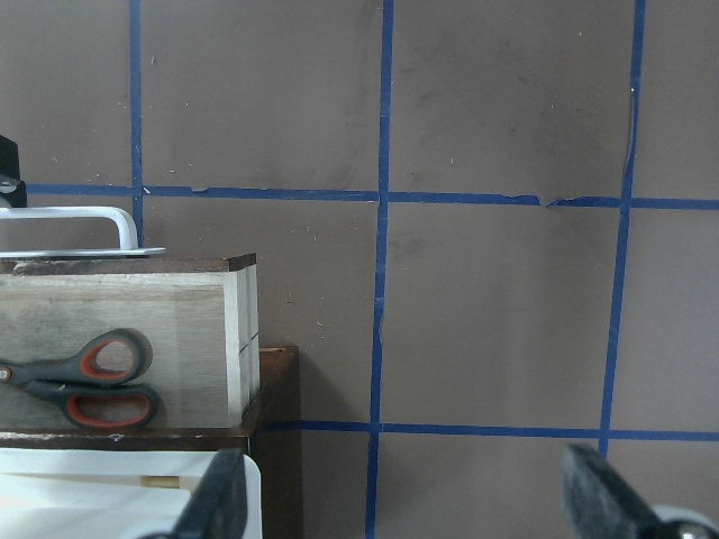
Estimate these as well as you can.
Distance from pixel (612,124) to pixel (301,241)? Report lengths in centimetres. 32.2 centimetres.
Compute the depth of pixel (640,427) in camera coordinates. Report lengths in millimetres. 537 millimetres.
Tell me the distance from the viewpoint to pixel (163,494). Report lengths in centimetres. 29.8 centimetres.
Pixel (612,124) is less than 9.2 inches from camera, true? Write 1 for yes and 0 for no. 0
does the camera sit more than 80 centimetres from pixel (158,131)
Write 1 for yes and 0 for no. 0
